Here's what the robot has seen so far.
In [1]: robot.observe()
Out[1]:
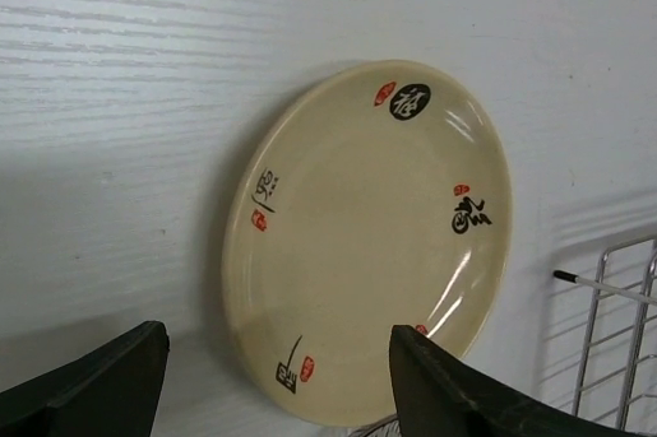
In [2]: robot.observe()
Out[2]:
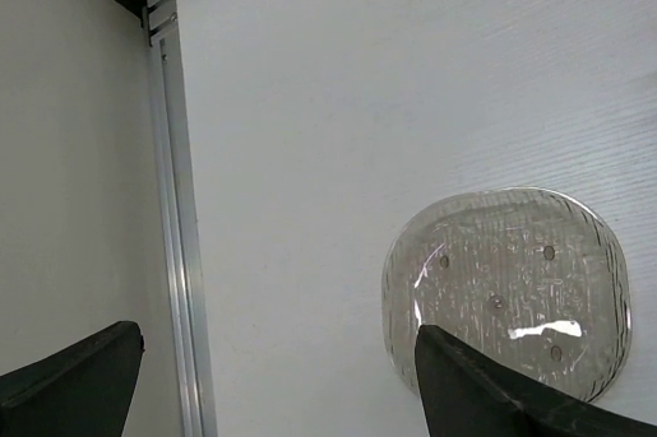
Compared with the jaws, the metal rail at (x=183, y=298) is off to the left.
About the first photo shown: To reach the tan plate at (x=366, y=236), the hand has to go right.
